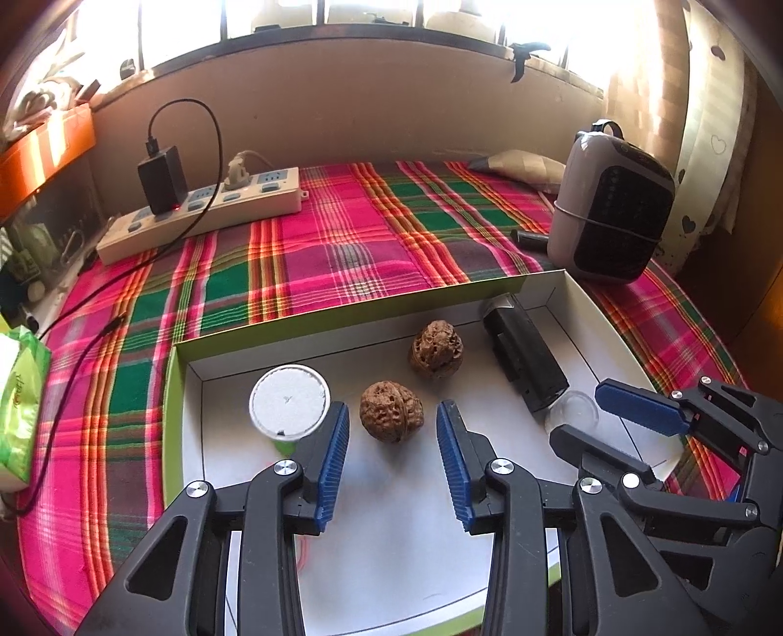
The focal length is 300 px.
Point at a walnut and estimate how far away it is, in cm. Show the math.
Location: (390, 409)
Opposite edges: (370, 385), (409, 436)
Apparent size = √((409 − 370)² + (436 − 385)²) = 64 px
Physical size ≈ 2.8 cm
Distance = focal length × physical size ÷ apparent size = 300 × 2.8 ÷ 64 = 13.1 cm
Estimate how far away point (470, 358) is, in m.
0.169
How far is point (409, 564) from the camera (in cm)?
10.0
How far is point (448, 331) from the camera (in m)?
0.144
